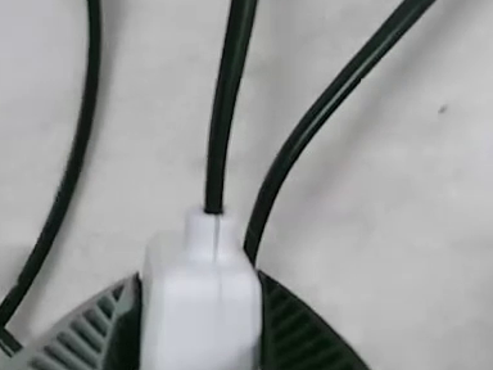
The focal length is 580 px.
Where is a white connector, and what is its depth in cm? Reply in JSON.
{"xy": [200, 281], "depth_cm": 10.6}
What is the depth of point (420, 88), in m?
0.128
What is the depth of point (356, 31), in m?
0.125
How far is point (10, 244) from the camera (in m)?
0.151
